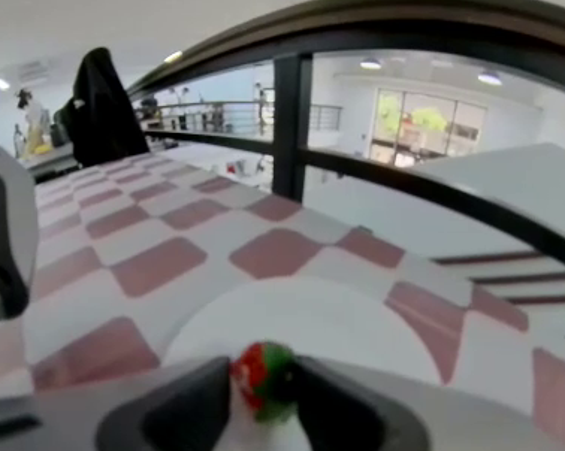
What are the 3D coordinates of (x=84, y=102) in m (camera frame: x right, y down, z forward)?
(-0.662, -0.450, 0.559)

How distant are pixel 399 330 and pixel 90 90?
3.243 ft

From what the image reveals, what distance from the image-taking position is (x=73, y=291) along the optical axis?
0.467 ft

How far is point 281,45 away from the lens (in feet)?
1.037

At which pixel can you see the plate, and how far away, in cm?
[328,318], 14.6 cm

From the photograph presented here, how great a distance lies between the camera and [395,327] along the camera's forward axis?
14.0 cm

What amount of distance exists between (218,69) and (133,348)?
1.794ft

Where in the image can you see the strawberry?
(263, 378)

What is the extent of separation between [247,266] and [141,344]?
107 mm

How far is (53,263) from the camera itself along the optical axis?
169 millimetres

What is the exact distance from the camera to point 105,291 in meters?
0.149

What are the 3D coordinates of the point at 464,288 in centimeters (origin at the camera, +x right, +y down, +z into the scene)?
(17.6, 5.6, 18.2)

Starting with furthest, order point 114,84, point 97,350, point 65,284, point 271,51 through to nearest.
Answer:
point 114,84
point 271,51
point 65,284
point 97,350

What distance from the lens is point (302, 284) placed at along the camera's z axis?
17.0 cm

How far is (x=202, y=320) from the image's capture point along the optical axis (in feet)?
0.439

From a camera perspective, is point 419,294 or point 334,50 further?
point 334,50

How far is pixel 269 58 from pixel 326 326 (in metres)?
0.423

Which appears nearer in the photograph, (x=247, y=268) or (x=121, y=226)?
(x=247, y=268)

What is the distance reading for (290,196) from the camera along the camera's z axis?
1.408ft
